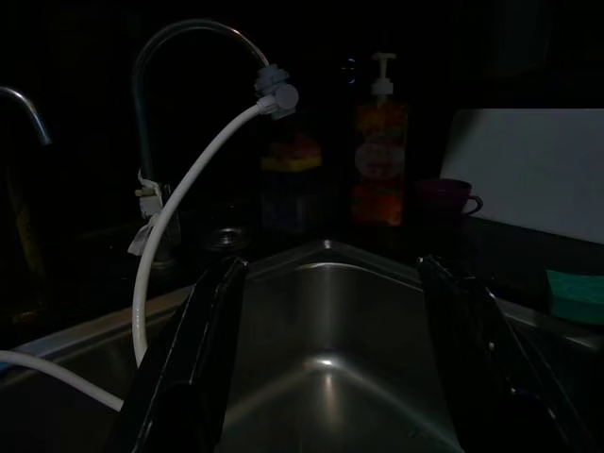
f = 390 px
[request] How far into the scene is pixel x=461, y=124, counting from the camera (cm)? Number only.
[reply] 68.9
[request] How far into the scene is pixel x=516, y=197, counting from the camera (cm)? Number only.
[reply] 62.6
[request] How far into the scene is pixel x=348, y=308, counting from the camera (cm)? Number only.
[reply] 57.0
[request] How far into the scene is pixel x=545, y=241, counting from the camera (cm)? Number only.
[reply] 56.8
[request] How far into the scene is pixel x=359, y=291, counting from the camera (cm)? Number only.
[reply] 55.9
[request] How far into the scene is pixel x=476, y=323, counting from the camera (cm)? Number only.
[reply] 7.4
